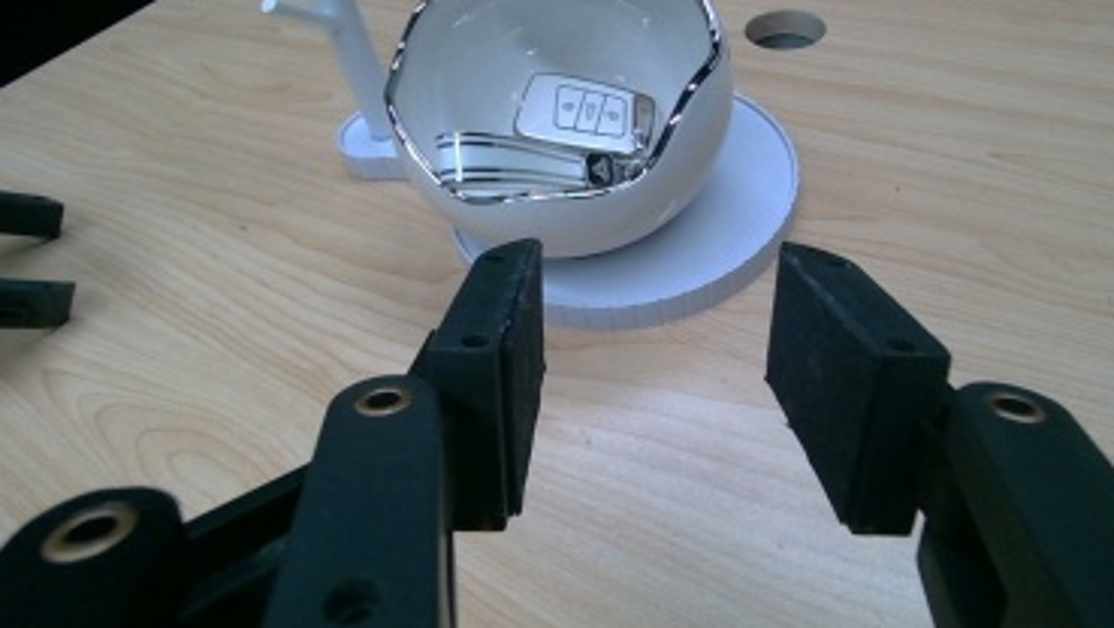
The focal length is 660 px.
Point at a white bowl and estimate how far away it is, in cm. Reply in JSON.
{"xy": [560, 86], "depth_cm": 31.1}
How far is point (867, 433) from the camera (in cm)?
7.6
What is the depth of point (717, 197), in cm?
29.7
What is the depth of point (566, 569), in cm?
21.1
